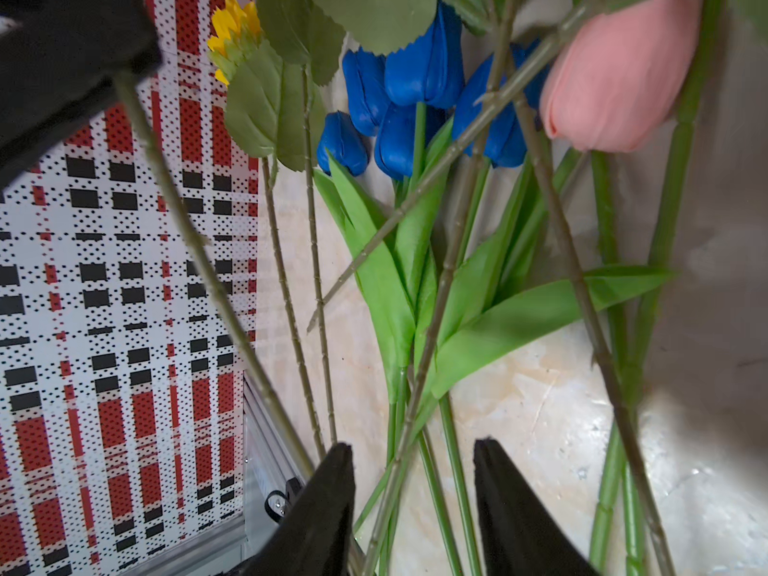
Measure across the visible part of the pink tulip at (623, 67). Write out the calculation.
Real size ≈ 3.0 cm
Edges: (570, 45), (678, 91)
Apparent size = √((678 − 570)² + (91 − 45)²) = 117 px
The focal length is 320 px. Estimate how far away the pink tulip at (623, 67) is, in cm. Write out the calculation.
Depth = focal length × real size / apparent size = 320 × 3.0 / 117 = 8.2 cm
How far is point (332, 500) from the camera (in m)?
0.073
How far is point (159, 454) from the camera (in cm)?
48.8
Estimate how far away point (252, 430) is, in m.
0.504
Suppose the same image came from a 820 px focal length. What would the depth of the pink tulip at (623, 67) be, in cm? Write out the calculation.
Depth = focal length × real size / apparent size = 820 × 3.0 / 117 = 21.0 cm
